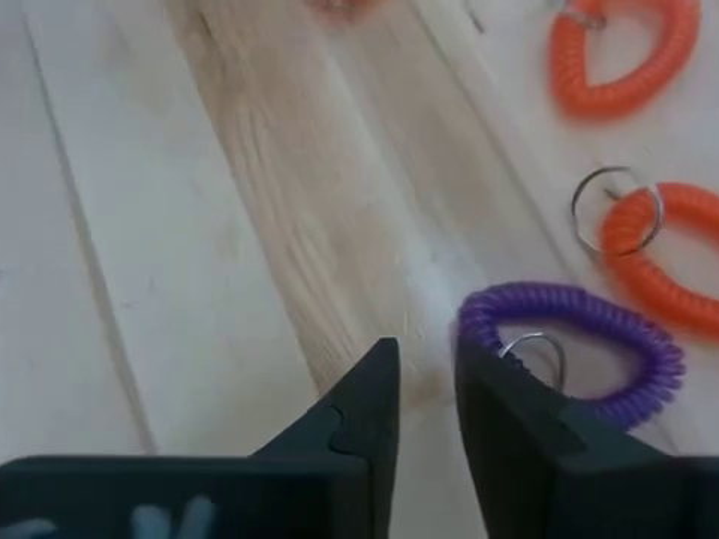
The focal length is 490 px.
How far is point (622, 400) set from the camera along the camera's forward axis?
0.393ft

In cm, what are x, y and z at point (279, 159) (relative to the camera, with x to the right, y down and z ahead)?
(-2.4, -3.3, 14.8)

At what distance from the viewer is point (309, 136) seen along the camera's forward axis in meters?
0.150

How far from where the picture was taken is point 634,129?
14.7 cm

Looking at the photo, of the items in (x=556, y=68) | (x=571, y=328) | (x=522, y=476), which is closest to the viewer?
(x=522, y=476)

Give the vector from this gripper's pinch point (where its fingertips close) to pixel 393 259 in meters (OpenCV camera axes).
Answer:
(-0.006, -0.022, 0.029)

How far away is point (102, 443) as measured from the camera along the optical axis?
126 millimetres

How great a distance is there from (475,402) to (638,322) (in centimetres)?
6.5

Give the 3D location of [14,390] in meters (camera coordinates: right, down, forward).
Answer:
(-0.091, 0.032, 0.131)

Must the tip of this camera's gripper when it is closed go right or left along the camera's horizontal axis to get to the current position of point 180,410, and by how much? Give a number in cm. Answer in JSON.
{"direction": "left", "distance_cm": 6.2}

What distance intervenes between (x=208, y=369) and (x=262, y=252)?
35 mm

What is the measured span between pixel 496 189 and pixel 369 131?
43mm

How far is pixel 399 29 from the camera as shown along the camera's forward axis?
6.33 inches

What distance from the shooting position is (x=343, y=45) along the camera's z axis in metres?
0.160

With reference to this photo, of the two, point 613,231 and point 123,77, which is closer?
point 613,231

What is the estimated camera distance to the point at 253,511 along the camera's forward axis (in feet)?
0.120

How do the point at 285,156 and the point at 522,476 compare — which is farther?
the point at 285,156

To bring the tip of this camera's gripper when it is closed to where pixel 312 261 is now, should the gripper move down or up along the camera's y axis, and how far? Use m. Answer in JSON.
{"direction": "up", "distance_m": 0.022}

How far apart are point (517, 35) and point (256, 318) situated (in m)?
0.124

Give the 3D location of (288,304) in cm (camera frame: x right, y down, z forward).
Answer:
(-1.9, 1.0, 13.5)

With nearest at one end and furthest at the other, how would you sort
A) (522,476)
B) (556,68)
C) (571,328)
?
(522,476) < (571,328) < (556,68)

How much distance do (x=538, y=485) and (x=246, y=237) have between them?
104 mm

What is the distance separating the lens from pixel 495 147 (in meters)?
0.147

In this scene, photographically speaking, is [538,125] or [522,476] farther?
[538,125]

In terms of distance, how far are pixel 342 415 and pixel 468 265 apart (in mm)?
78

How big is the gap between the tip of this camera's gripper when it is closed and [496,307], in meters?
0.030

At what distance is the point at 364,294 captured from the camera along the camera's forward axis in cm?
13.5
